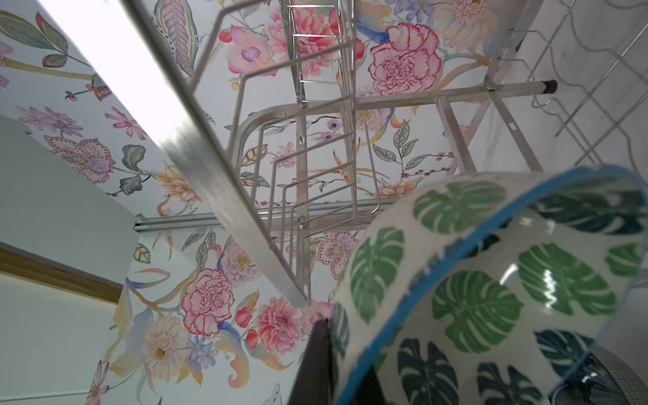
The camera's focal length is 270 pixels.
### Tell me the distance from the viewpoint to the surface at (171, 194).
79.2 cm

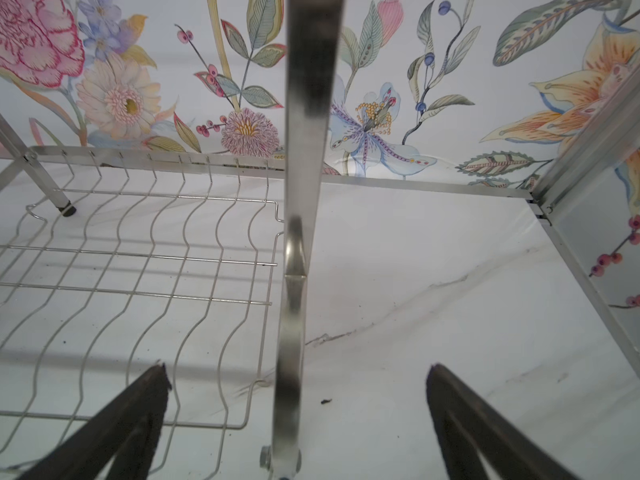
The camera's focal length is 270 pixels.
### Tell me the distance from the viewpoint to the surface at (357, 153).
43.2 cm

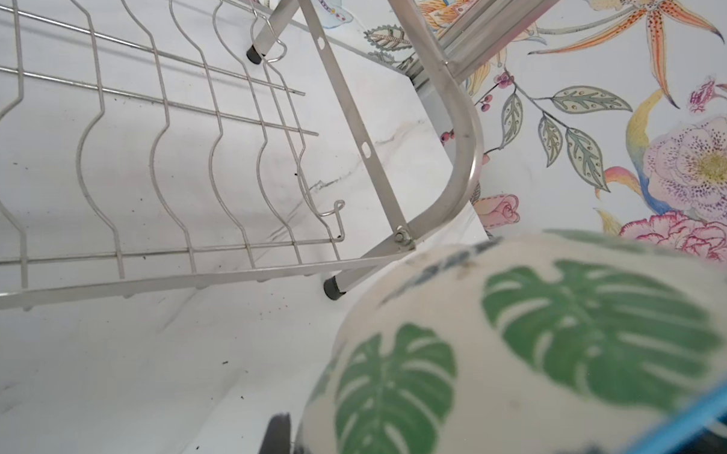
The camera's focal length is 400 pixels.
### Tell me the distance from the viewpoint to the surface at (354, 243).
36.2 cm

